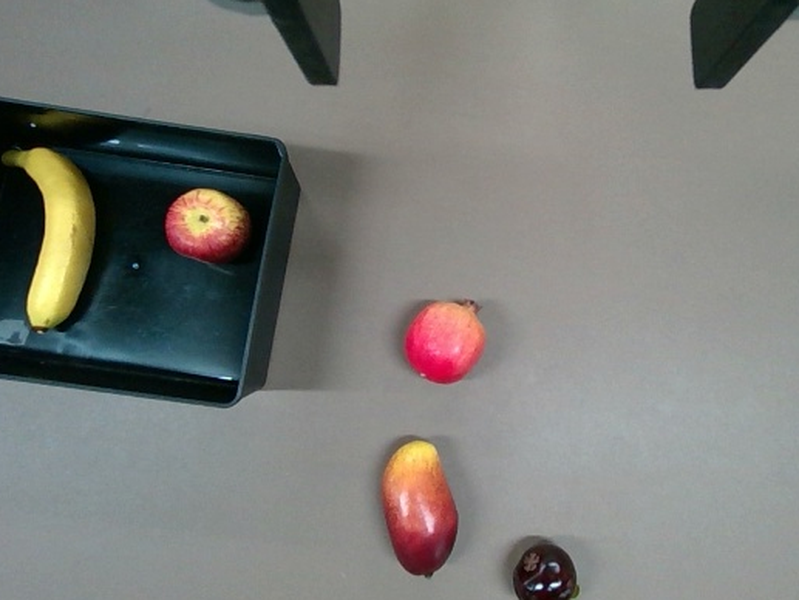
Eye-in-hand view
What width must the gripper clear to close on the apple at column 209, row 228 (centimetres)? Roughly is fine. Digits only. 8
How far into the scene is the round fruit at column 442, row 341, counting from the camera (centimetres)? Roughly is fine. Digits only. 56
